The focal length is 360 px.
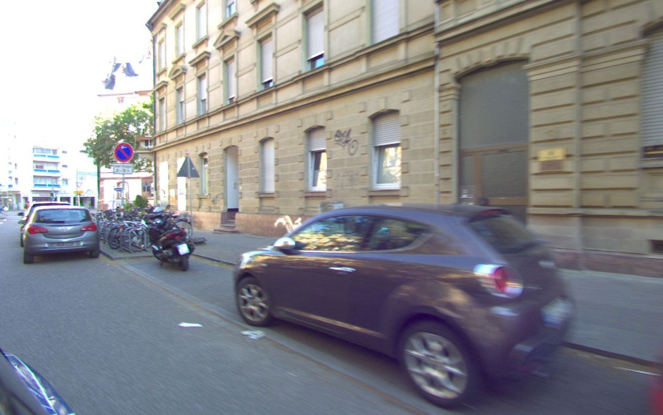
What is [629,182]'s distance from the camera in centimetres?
601

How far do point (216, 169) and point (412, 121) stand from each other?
35.3 feet

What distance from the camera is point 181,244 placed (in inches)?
304

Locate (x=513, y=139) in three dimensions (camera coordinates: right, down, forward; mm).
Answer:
(3679, -1327, 7406)

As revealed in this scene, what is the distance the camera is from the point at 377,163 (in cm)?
1035

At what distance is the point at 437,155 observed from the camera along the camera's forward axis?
8.38 m

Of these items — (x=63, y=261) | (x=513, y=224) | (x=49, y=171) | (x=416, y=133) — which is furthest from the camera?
(x=49, y=171)

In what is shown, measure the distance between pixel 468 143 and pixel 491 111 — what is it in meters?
0.87

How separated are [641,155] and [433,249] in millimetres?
4435

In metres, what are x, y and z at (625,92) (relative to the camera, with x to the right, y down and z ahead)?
(4.82, -1.83, 6.02)

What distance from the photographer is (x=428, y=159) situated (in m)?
8.77

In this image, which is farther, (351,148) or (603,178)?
(351,148)

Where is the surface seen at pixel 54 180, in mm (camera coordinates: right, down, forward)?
(-55781, -5185, 72620)

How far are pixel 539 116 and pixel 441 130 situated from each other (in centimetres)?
201

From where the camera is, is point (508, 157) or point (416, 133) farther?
point (416, 133)

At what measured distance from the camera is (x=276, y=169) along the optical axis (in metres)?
13.4

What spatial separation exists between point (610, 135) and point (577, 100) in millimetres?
783

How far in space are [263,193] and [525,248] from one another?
12.5 meters

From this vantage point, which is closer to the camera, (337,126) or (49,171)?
(337,126)

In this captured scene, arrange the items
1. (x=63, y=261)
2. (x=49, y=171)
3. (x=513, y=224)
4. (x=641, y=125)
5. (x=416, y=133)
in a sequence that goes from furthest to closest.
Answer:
(x=49, y=171) → (x=63, y=261) → (x=416, y=133) → (x=641, y=125) → (x=513, y=224)

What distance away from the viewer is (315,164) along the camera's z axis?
12.4 metres

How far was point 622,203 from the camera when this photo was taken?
6.09 metres

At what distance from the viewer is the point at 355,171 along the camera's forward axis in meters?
10.5
